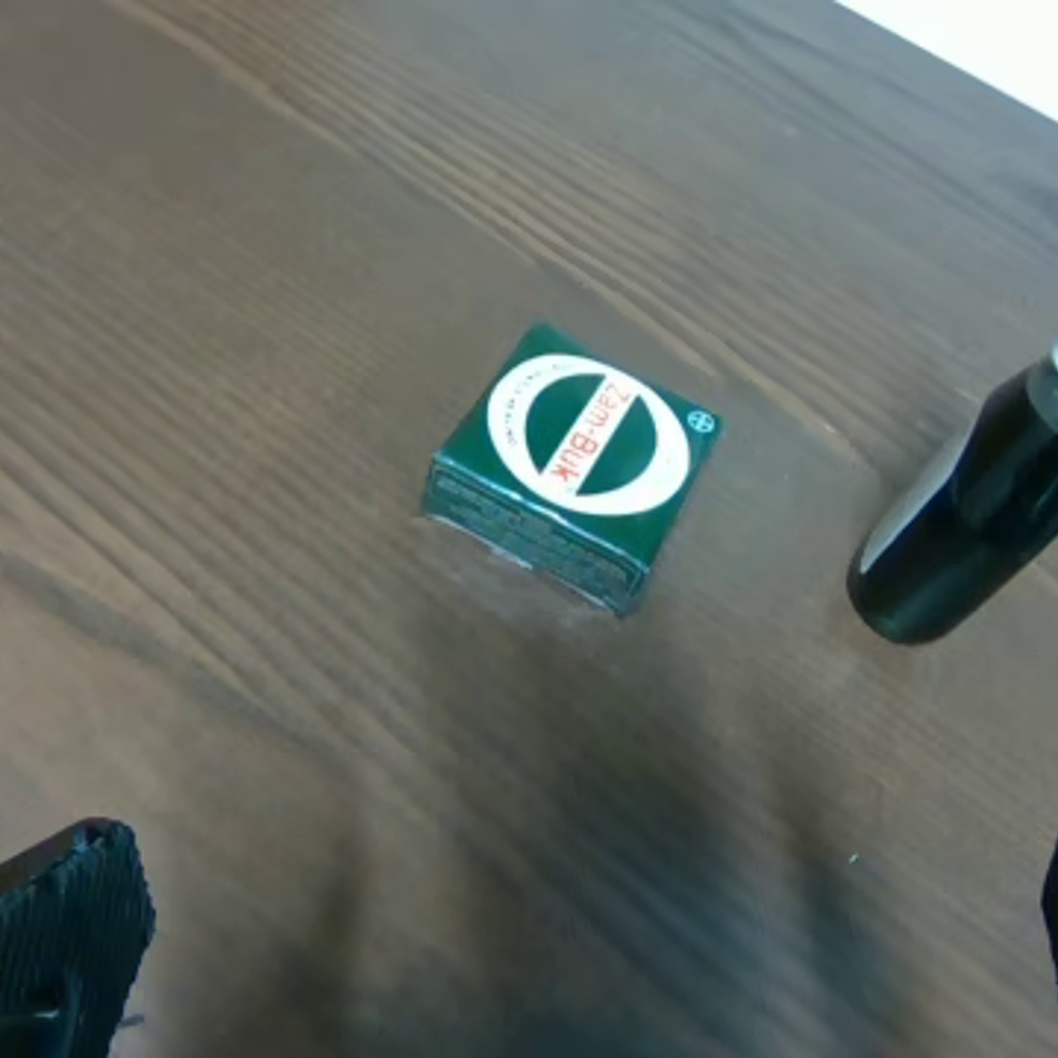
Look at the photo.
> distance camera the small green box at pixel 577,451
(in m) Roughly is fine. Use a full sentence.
The camera is separated from the small green box at pixel 577,451 by 0.25 m.
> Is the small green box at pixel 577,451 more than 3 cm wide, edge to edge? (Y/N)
Y
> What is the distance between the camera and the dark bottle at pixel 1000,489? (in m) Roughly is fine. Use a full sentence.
Looking through the camera, the dark bottle at pixel 1000,489 is about 0.23 m away.
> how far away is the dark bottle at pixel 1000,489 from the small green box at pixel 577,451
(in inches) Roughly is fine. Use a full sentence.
A string stretched from the small green box at pixel 577,451 to the dark bottle at pixel 1000,489 would measure 4 in.
